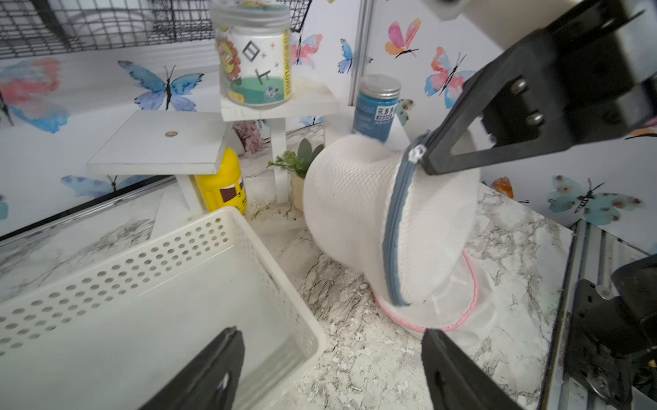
Up-down offset from the TCP line to the jar at column 252, row 24, per the wrist camera, in cm? Round it. Return JSON. Count down as positive.
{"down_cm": -14}
What side-to-side motion aligns the claw with the white perforated basket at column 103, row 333, in cm? Round it. Return JSON. Positive means right.
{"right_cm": -30}
What's the horizontal offset of the jar at column 252, row 24 from the tool tip in this view, in cm? Round it. Return JSON. Count right as positive.
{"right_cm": -8}
tcp to the white perforated basket along the approach axis, how far
In cm, please. Round it. Return JSON.
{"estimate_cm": 14}
Please estimate how far the jar at column 252, row 24 lies ahead of the gripper tips along its pointing axis. In cm, please. Round it. Return JSON.
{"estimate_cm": 21}
